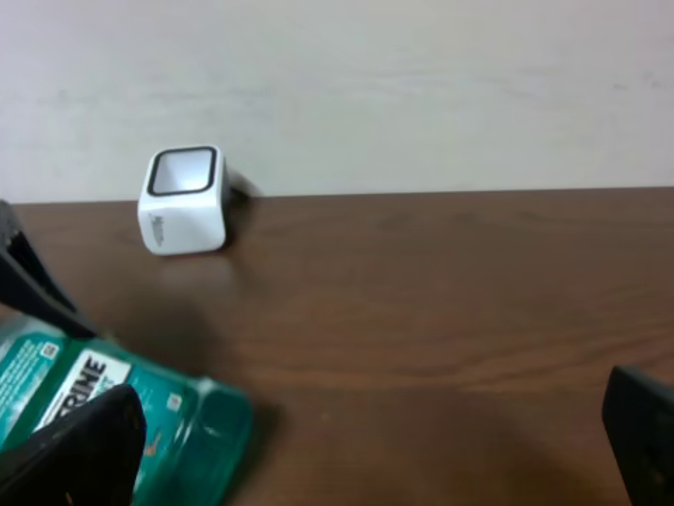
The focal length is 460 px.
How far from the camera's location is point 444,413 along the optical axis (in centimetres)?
29.3

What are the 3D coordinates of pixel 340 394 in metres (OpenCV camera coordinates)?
(0.003, 0.098, 0.316)

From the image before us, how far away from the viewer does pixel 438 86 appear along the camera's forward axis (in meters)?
0.522

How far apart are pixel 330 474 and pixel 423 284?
0.201 m

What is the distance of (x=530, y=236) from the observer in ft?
1.555

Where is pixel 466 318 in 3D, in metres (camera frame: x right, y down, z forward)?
(0.108, 0.054, 0.371)

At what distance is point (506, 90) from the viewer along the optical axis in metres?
0.514

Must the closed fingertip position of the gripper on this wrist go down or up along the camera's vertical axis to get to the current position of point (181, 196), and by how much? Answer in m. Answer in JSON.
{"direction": "up", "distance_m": 0.093}

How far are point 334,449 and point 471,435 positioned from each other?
0.084 metres

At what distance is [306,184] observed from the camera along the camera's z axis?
0.608m

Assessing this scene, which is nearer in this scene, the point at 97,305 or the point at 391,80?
the point at 97,305

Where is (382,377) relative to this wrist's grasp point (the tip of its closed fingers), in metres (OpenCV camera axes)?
(0.028, 0.054, 0.230)

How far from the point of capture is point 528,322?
36.1cm

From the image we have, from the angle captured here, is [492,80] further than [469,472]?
Yes

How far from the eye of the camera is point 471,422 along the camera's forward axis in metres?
0.285

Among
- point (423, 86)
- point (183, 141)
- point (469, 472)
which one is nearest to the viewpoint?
point (469, 472)

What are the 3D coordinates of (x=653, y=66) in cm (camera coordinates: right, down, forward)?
(35.0, -20.6, 47.9)

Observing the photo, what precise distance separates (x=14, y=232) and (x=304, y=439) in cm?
19.6

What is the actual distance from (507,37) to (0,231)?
492 mm

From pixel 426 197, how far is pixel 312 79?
20.0cm

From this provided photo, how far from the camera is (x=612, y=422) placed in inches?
3.56

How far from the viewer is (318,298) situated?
41.3cm

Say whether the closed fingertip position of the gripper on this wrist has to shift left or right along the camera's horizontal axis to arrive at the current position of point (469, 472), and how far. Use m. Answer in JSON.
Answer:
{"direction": "right", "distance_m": 0.071}

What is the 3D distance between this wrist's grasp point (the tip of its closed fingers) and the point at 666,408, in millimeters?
56

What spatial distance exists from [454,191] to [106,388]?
470mm

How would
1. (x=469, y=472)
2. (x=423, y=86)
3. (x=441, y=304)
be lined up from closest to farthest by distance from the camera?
(x=469, y=472) < (x=441, y=304) < (x=423, y=86)

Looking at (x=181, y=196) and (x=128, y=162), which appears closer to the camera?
(x=181, y=196)
